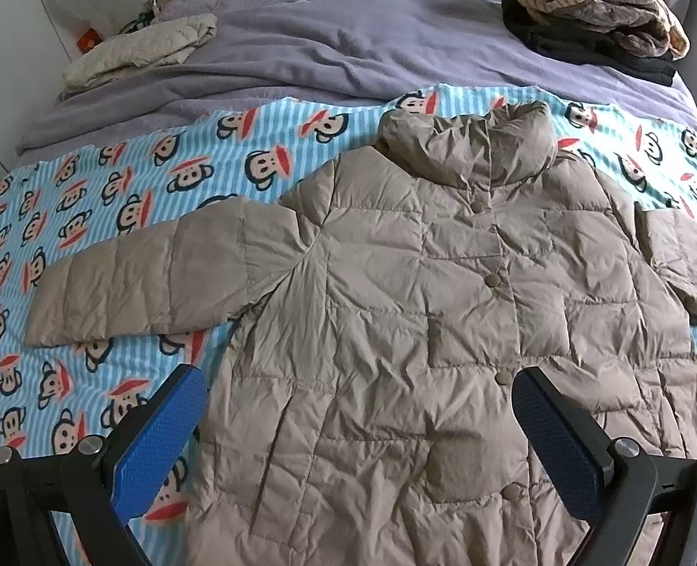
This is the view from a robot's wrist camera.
What's the depth to the spot at 68,146?
Answer: around 62.0 cm
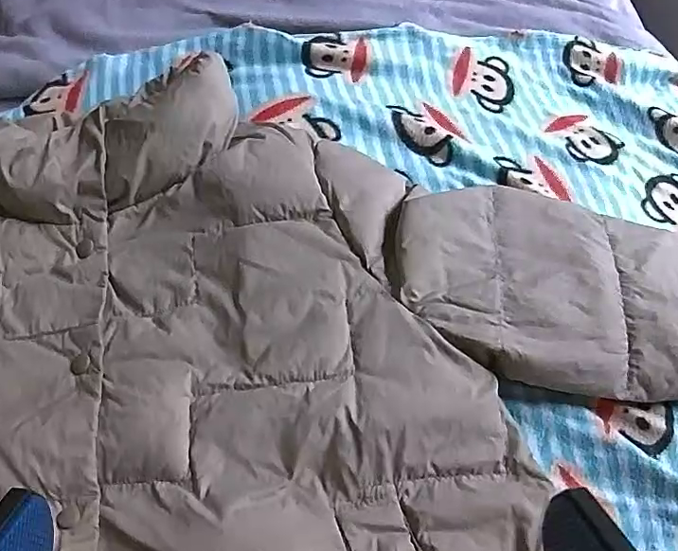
What's the depth to the spot at 371,113?
Answer: around 50.4 cm
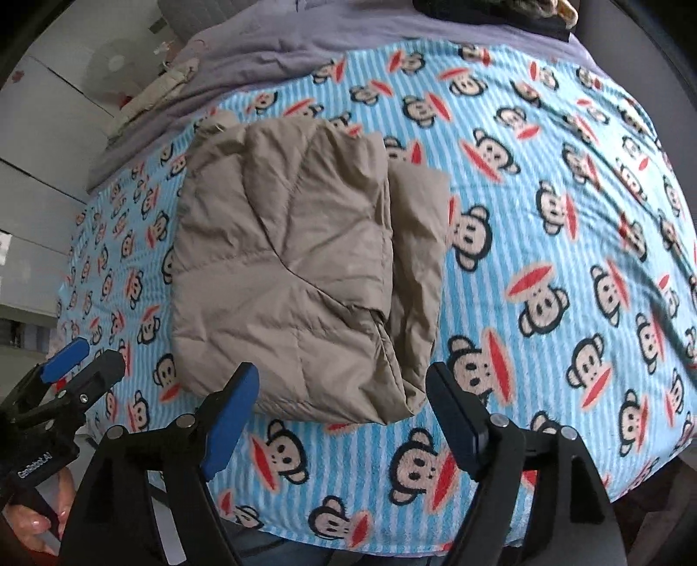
What's the depth to the spot at 391,90?
Answer: around 34.6 cm
